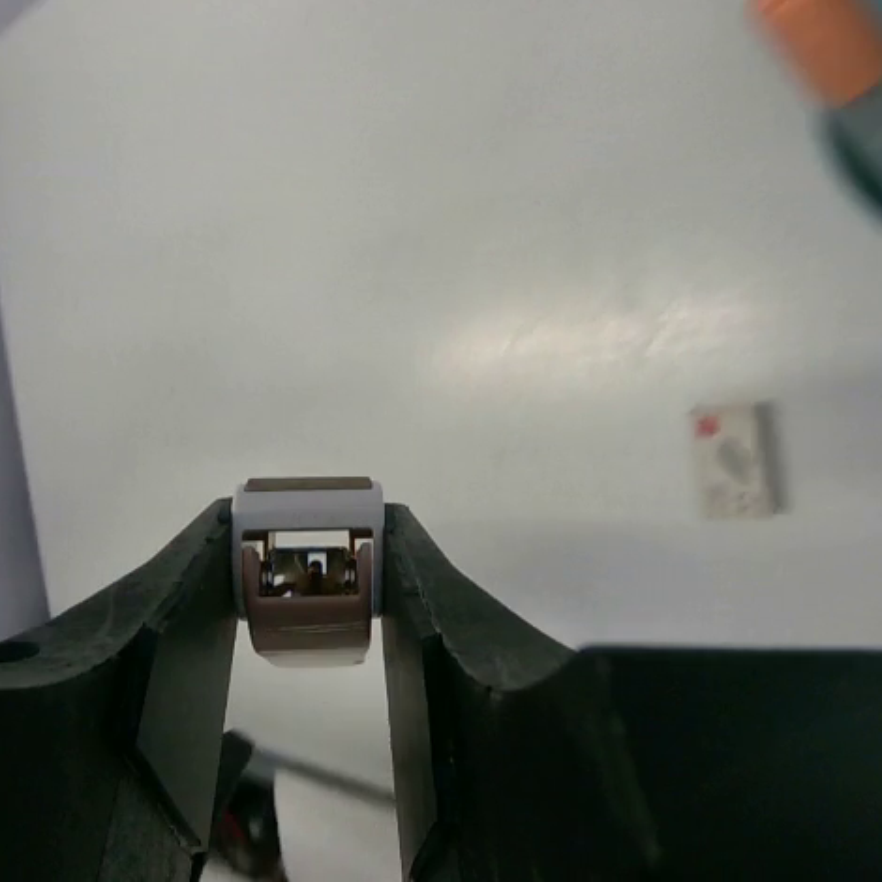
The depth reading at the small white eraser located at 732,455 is 14.2 in.
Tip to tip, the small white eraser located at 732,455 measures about 2.2 in.
